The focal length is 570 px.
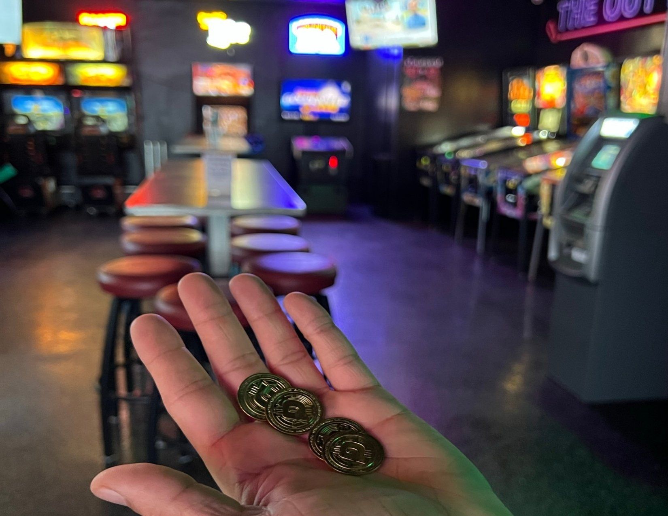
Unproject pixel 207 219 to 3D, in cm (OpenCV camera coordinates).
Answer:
(-78, -24, 355)

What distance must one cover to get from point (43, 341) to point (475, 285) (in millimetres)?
3188

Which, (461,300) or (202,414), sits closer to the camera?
(202,414)

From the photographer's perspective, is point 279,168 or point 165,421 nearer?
point 165,421

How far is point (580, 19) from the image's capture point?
19.3 ft

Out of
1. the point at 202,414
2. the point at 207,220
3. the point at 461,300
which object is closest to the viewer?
the point at 202,414

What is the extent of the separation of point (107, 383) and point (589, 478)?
190 centimetres

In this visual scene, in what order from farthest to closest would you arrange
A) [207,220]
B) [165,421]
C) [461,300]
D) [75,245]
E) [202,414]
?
[75,245]
[461,300]
[207,220]
[165,421]
[202,414]

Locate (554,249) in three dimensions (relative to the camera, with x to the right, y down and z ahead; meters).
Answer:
(1.13, -0.04, 2.95)

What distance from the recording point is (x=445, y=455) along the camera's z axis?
3.21 feet

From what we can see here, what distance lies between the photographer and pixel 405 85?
7.05 meters

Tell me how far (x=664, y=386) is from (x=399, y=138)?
5007 millimetres

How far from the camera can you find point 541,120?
250 inches

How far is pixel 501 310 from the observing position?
4.13 metres

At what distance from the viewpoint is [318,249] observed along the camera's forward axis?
5.86 m

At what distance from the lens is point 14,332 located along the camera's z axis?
352 centimetres

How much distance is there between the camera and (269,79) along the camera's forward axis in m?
7.99

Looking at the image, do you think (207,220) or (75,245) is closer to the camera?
(207,220)

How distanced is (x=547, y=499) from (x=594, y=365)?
0.90m

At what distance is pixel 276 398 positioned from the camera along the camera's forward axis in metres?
1.06

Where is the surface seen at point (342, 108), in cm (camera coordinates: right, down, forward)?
(12, -210, 809)

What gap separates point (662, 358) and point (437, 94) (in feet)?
16.7

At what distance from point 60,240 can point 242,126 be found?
9.51ft
